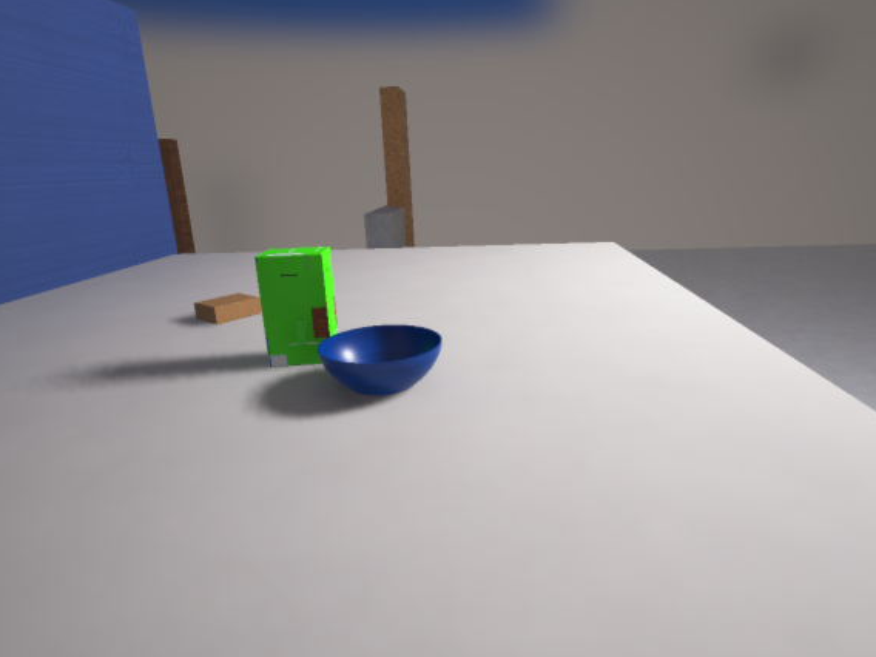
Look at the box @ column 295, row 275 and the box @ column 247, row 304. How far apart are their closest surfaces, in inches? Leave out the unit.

5

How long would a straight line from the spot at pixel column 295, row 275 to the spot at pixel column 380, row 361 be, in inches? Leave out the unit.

4

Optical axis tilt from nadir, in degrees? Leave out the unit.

73

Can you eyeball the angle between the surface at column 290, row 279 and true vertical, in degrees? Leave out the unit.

0

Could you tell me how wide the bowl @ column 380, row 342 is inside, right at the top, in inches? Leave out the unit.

3

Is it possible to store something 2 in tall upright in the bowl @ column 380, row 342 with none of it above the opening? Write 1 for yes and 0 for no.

0

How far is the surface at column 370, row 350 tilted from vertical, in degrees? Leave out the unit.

36

